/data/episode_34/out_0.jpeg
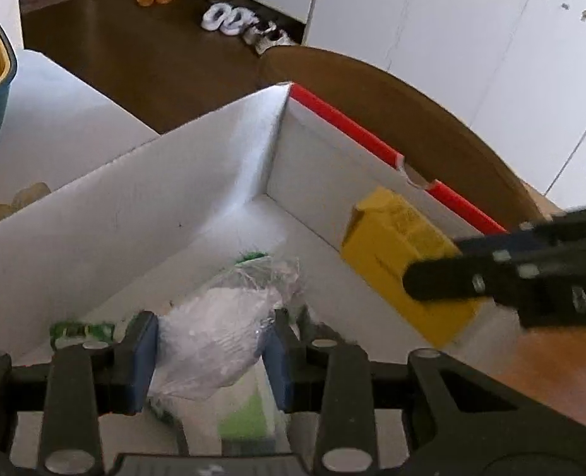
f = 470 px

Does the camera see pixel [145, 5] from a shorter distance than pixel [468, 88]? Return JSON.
{"estimate": false}

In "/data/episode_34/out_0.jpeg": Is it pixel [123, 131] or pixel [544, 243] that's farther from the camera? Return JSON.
{"estimate": "pixel [123, 131]"}

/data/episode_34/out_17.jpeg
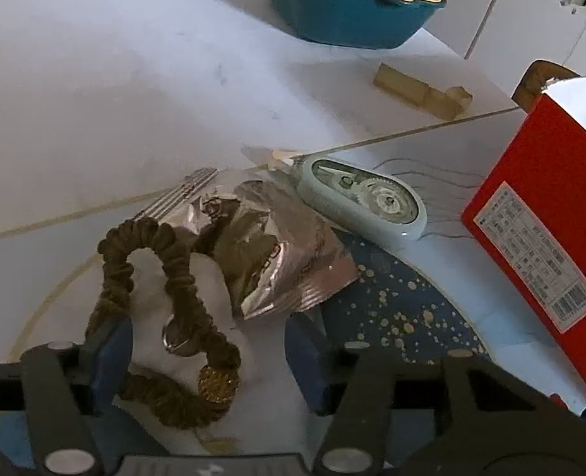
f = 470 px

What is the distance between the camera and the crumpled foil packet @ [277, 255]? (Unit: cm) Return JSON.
{"estimate_cm": 18.4}

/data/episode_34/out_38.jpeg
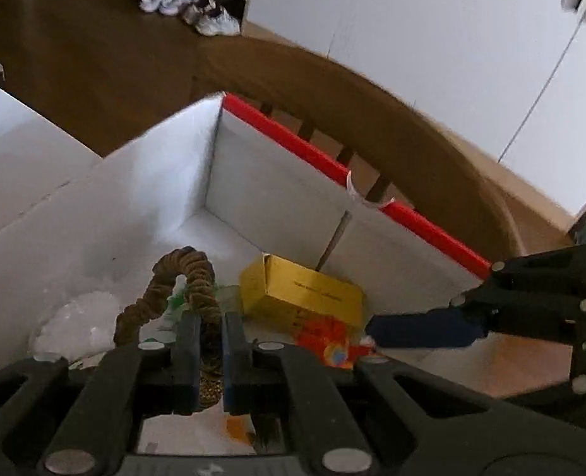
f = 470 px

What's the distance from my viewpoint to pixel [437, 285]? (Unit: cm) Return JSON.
{"estimate_cm": 27.7}

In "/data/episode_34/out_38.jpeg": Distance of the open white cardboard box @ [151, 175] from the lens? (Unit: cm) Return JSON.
{"estimate_cm": 26.7}

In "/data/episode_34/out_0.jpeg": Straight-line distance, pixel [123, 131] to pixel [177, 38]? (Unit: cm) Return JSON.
{"estimate_cm": 185.1}

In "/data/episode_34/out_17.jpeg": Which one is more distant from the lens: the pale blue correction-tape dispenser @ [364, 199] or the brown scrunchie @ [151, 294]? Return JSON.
{"estimate": "pale blue correction-tape dispenser"}

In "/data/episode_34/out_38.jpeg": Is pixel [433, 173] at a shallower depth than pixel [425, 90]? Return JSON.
{"estimate": true}

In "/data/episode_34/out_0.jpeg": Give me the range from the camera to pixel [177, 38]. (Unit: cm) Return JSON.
{"estimate_cm": 202.0}

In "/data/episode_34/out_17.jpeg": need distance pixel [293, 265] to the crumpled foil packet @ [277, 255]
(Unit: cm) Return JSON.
{"estimate_cm": 1.1}

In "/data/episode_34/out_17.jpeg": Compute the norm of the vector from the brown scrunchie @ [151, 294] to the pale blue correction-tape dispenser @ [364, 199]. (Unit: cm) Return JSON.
{"estimate_cm": 14.7}

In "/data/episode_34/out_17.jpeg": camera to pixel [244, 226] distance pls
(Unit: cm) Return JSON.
{"estimate_cm": 19.0}

